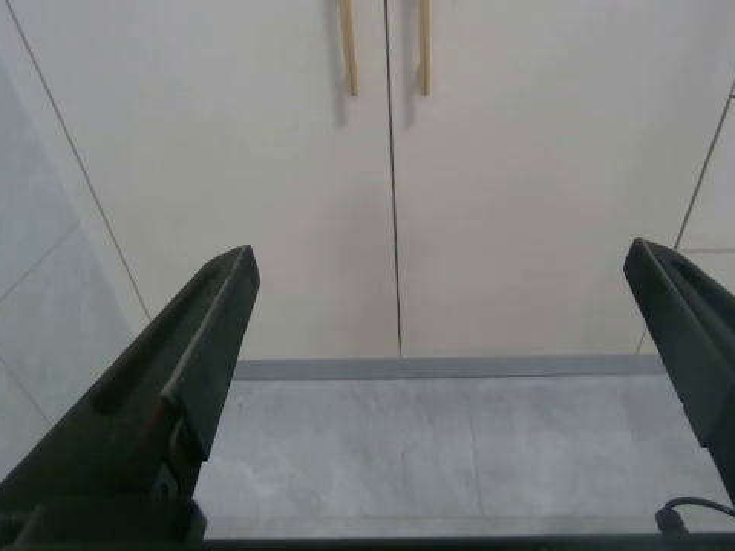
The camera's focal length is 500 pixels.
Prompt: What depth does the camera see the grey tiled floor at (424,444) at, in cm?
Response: It's roughly 87.0 cm from the lens.

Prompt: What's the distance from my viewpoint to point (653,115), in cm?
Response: Roughly 59.5 cm.

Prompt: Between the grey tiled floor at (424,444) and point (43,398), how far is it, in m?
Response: Roughly 0.566 m.

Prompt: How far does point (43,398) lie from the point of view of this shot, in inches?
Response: 25.2 in.

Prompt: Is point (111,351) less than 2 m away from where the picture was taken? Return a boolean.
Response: true

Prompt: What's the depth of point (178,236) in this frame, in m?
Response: 0.736 m or so.

